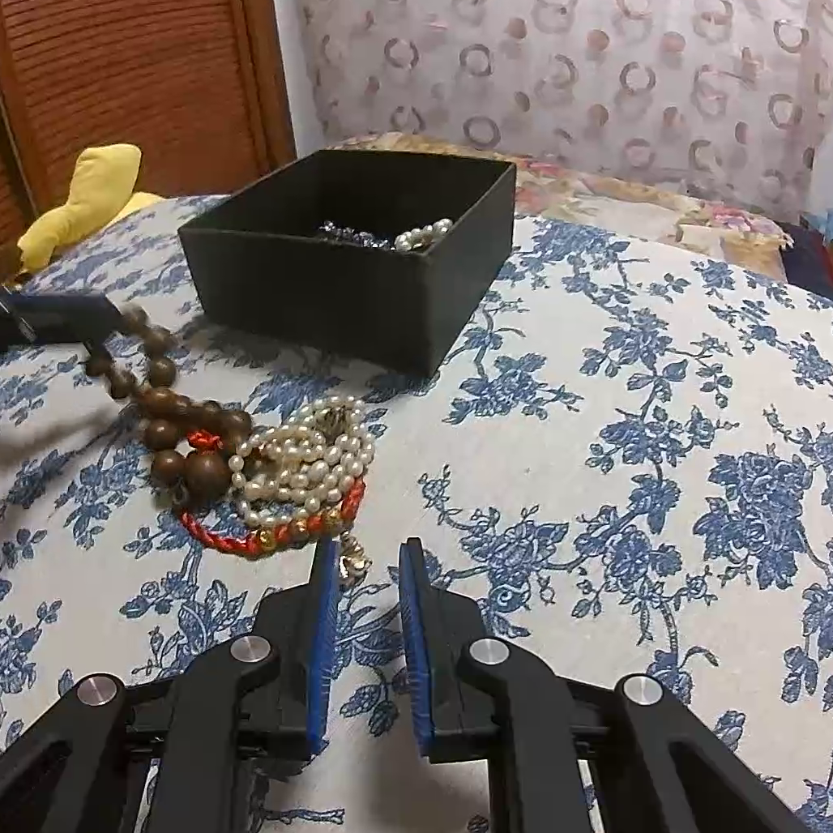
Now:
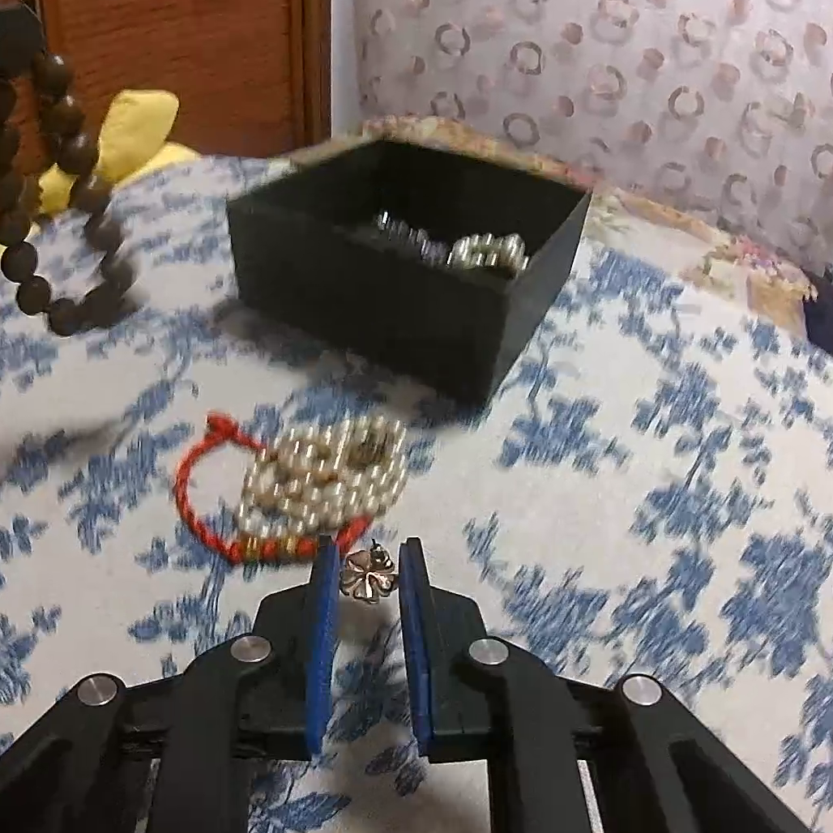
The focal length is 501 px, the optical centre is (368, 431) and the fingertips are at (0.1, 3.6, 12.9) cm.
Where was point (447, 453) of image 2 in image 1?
[399, 419]
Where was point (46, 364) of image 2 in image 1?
[38, 398]
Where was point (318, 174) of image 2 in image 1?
[260, 189]
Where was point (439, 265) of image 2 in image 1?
[360, 249]
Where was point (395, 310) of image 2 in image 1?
[334, 298]
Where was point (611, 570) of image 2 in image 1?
[568, 503]
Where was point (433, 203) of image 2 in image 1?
[375, 205]
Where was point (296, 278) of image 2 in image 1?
[249, 287]
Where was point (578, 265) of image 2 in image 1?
[519, 238]
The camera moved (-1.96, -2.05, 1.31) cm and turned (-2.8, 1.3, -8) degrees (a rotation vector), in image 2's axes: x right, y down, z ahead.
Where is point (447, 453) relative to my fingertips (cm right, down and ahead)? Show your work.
In image 1: (399, 419)
Lens distortion: small
With the camera's turn undone = (399, 419) rotated by (2.8, -1.3, 8) degrees = (391, 398)
Parallax in x = 391 − 447 = -56 px
Pixels from centre = 391 − 368 = 23 px
Depth = (focal length × move right − pixels from centre × move ahead) / parallax = (501 × (-1.96) − 23 × 1.31) / (-56) = (-981.96 − 30.13) / (-56) = -1012.09 / (-56) = 18.1 cm
Right of the camera = (x − centre x) × depth / focal length = (447 − 368) × 18.1 / 501 = 2.9 cm
Down from the camera = (y − centre y) × depth / focal length = (453 − 431) × 18.1 / 501 = 0.8 cm
From the fingertips = (right, down, depth) − fingertips = (2.9, 0.8, 18.1) − (0.1, 3.6, 12.9) = (2.8, -2.8, 5.2) cm
Between the fingers? no
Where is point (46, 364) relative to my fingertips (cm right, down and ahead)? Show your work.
In image 1: (38, 398)
Lens distortion: too large to triangulate
Depth by eye ≈ 21.2 cm
Right of the camera ≈ -16.2 cm
Down from the camera ≈ -3.4 cm
From the fingertips = (right, down, depth) − fingertips = (-16.2, -3.4, 21.2) − (0.1, 3.6, 12.9) = (-16.3, -7.0, 8.3) cm
Between the fingers? no
